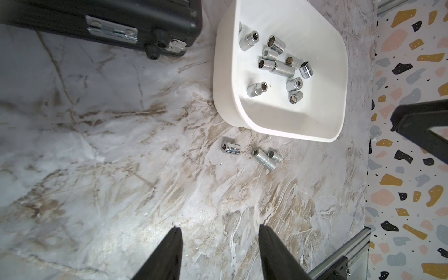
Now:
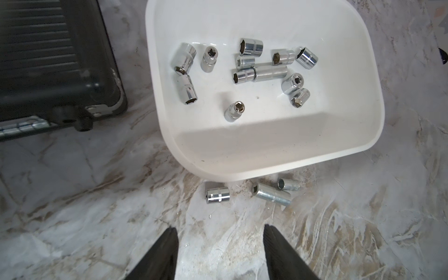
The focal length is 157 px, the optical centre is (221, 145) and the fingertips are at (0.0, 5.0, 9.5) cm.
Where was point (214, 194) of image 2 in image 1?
[231, 147]
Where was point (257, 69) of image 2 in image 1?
[277, 64]
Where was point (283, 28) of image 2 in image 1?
[300, 41]
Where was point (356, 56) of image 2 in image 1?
[337, 80]
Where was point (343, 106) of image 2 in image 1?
[319, 113]
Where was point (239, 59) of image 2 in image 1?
[268, 50]
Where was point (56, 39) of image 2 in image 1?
out of view
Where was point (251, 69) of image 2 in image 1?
[273, 62]
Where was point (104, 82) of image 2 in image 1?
[198, 26]
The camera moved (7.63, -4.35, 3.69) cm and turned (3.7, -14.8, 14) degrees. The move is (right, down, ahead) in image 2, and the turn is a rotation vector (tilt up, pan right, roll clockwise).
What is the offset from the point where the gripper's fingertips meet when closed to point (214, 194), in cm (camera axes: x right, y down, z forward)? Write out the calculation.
In image 1: (231, 147)
Lens distortion: small
Corrected for the turn = (231, 147) rotated by (-3.7, 14.8, -14) degrees = (275, 150)
Disparity in x = 275 - 214 = 61 px
Pixels from centre = 275 - 221 = 54 px
Depth = (focal length * move right - pixels from centre * move ahead) / disparity = (157 * 7.63 - 54 * 3.69) / 61 = (1197.91 - 199.26) / 61 = 998.65 / 61 = 16.4 cm
Right of the camera ≈ -0.7 cm
Down from the camera ≈ 4.8 cm
From the fingertips = (right, down, depth) - fingertips = (-0.7, 4.8, 16.4) - (0.0, 5.0, 9.5) = (-0.7, -0.2, 6.9) cm
Would closing now pinch that exact spot? no
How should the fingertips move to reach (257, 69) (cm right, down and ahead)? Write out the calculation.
In image 1: (277, 64)
Lens distortion: small
Corrected for the turn = (277, 64) rotated by (-3.7, 14.8, -14) degrees = (302, 51)
Disparity in x = 302 - 257 = 45 px
Pixels from centre = 302 - 221 = 81 px
Depth = (focal length * move right - pixels from centre * move ahead) / disparity = (157 * 7.63 - 81 * 3.69) / 45 = (1197.91 - 298.89) / 45 = 899.02 / 45 = 20.0 cm
Right of the camera ≈ 4.6 cm
Down from the camera ≈ -9.0 cm
From the fingertips = (right, down, depth) - fingertips = (4.6, -9.0, 20.0) - (0.0, 5.0, 9.5) = (4.6, -14.0, 10.5) cm
Would closing now pinch that exact spot? no
